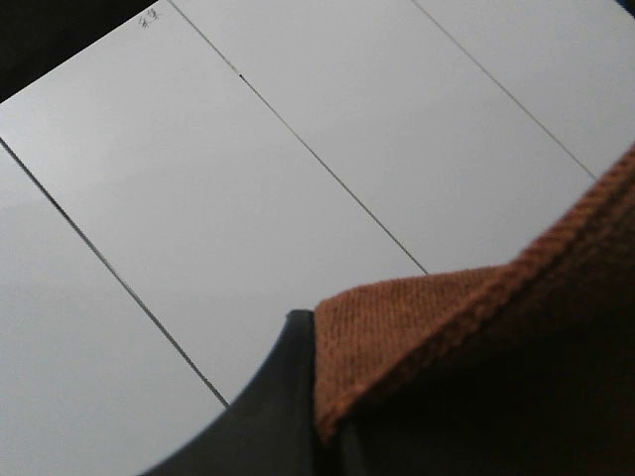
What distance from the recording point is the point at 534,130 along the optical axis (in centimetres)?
74.2

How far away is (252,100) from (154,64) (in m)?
0.144

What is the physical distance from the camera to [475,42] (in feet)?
2.540

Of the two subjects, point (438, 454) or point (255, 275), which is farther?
point (255, 275)

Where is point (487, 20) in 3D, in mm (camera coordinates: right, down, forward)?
(275, -314, 790)

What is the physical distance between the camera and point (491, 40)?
2.558 feet

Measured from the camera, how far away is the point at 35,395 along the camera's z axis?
54.9 cm

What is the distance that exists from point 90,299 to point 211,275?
14.2cm

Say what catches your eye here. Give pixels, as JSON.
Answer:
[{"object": "towel", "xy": [466, 337]}]

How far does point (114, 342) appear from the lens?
0.575 metres

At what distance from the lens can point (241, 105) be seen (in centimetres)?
68.6

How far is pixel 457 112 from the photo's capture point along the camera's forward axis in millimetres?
734

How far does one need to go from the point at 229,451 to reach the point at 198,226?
58.2 centimetres

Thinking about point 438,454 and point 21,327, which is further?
point 21,327

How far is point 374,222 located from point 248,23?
13.75 inches

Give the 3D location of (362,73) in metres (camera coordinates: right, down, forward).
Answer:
(0.070, -0.212, 0.731)

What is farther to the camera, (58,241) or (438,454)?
(58,241)

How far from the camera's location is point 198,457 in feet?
0.204
